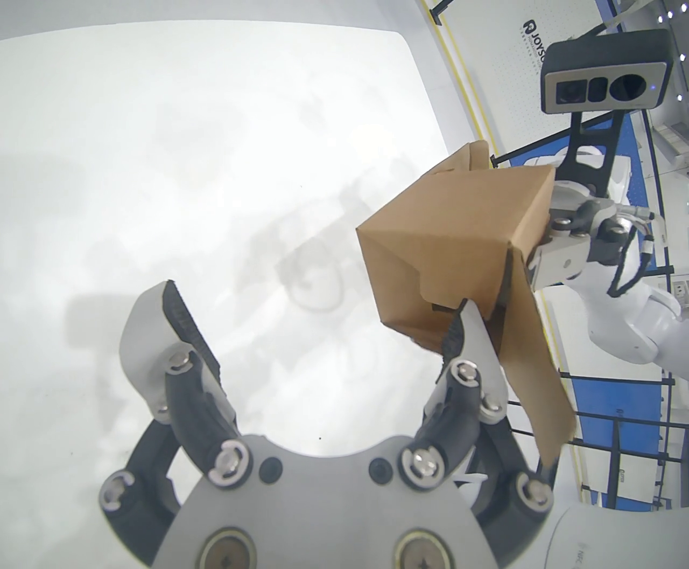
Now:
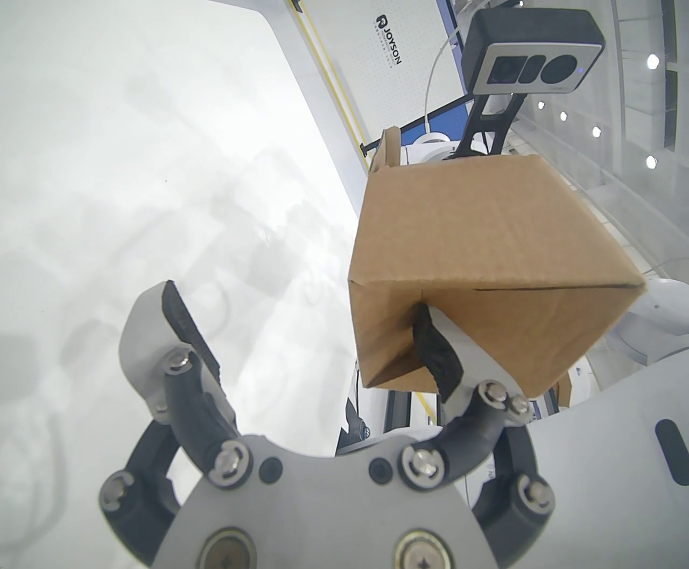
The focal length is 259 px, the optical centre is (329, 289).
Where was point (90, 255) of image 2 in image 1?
[239, 236]
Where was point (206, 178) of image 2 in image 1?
[331, 184]
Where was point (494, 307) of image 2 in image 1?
moved
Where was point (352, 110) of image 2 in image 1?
[486, 120]
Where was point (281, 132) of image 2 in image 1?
[404, 144]
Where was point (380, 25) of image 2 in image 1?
[527, 30]
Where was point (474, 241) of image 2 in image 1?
moved
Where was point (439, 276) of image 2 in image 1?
moved
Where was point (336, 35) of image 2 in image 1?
[476, 44]
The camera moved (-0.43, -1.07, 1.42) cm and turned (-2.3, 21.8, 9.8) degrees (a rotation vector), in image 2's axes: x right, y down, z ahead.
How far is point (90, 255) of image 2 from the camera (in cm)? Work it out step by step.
In image 1: (239, 236)
Lens distortion: too large to triangulate
Depth ≈ 17.4 cm
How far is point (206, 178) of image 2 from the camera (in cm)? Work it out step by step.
In image 1: (331, 184)
Lens distortion: small
Without the rotation = (331, 184) rotated by (2.3, -21.8, -9.8) degrees = (206, 172)
Disparity in y = 172 − 178 = -6 px, too small to triangulate
Depth ≈ 27.7 cm
